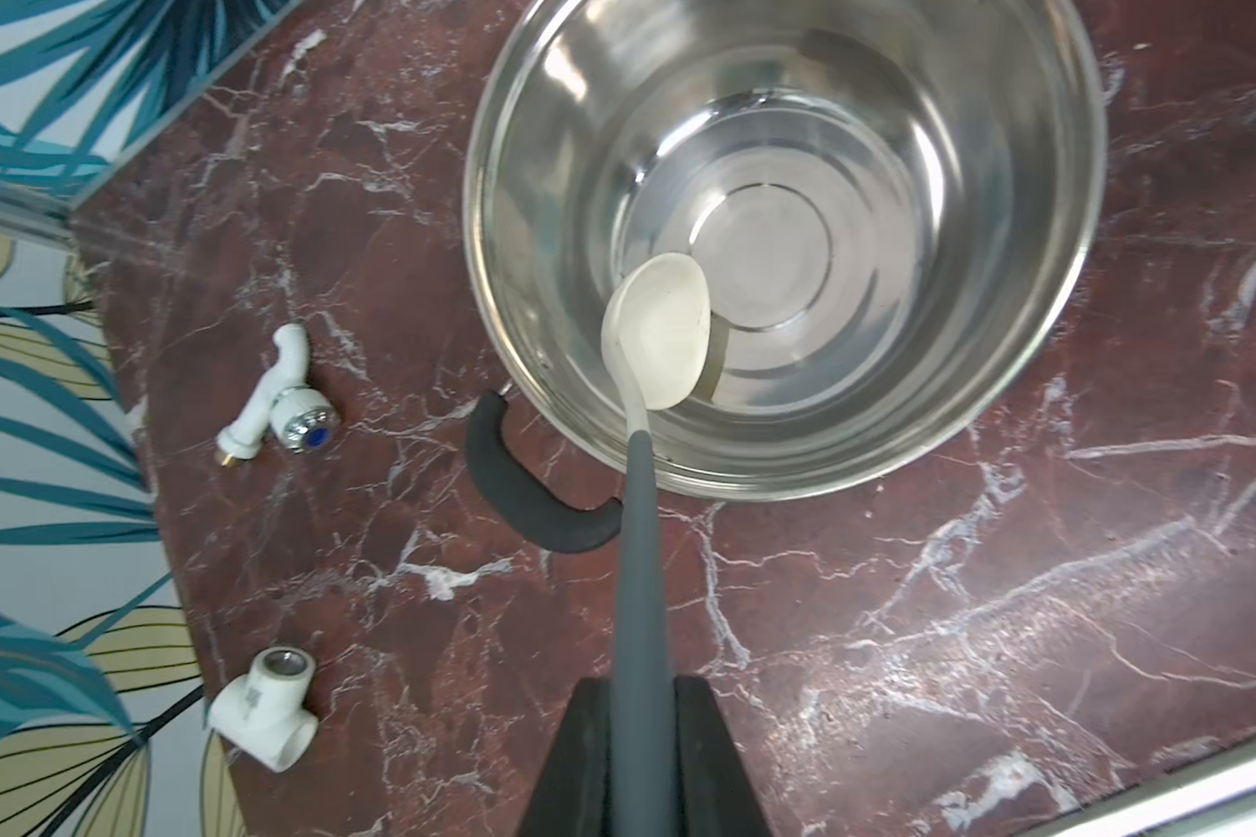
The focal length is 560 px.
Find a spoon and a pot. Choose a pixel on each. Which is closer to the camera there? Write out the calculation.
Spoon: pixel (659, 329), depth ≈ 29.7 cm
Pot: pixel (993, 271), depth ≈ 24.9 cm
Compare the depths: 24.9 < 29.7
Closer: pot
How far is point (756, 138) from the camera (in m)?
0.347
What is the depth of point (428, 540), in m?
0.391
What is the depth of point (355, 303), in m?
0.426
